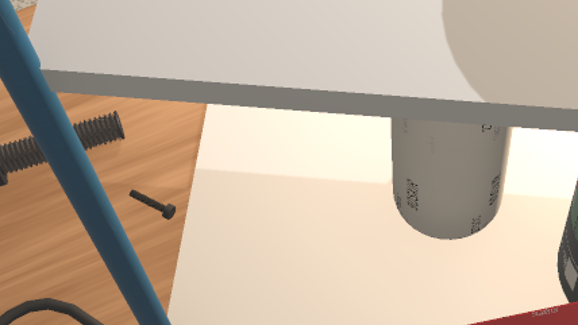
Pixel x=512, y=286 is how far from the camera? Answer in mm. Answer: 577 millimetres
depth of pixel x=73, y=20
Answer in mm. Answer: 375 millimetres
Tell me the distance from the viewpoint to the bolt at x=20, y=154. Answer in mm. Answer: 627 millimetres
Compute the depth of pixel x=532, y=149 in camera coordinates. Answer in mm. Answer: 609 millimetres
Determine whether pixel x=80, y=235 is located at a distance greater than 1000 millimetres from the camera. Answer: Nope
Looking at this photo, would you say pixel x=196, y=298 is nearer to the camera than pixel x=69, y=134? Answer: Nope
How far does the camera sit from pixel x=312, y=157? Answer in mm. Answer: 617 millimetres
